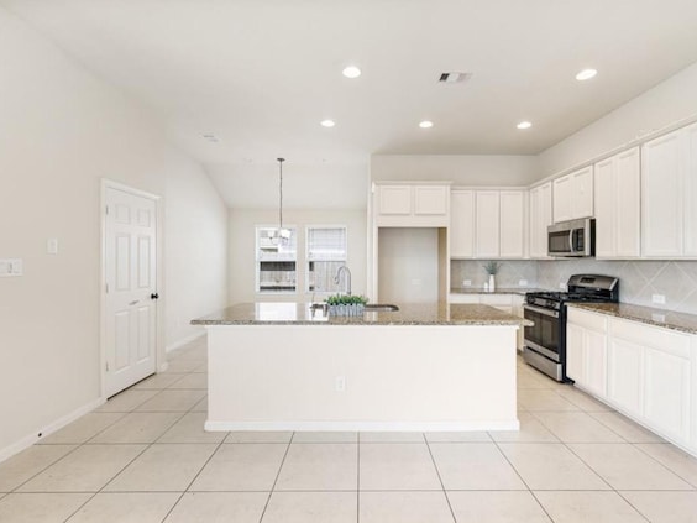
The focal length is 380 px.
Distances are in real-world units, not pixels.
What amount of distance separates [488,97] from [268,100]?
7.26 ft

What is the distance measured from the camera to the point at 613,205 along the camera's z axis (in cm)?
357

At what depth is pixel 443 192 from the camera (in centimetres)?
525

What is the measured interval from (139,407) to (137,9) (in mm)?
3196

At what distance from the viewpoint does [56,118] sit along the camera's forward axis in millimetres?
3115

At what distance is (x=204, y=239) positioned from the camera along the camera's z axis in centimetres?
681

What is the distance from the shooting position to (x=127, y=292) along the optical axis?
3984 millimetres

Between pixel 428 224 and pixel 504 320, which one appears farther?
pixel 428 224

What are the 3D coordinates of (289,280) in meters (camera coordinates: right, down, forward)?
(-1.25, 0.40, 8.19)

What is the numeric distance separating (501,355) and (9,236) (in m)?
3.68

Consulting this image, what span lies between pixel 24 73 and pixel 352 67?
7.91ft

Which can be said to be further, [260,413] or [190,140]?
[190,140]

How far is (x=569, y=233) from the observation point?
4.22 meters

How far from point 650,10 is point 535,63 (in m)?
0.80

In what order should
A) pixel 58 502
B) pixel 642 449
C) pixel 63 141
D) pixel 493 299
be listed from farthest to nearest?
1. pixel 493 299
2. pixel 63 141
3. pixel 642 449
4. pixel 58 502

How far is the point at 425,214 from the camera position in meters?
5.26

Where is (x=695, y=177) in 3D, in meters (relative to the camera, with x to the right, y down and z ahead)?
(2.56, -0.62, 2.70)

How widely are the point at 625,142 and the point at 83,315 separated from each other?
17.8ft

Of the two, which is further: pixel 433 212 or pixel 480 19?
pixel 433 212

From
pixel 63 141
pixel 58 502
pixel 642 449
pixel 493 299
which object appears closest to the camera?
pixel 58 502

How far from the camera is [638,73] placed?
3.16m

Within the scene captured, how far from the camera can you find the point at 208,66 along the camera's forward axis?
127 inches

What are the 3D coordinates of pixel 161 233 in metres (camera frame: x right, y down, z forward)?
(-2.21, -0.34, 4.56)
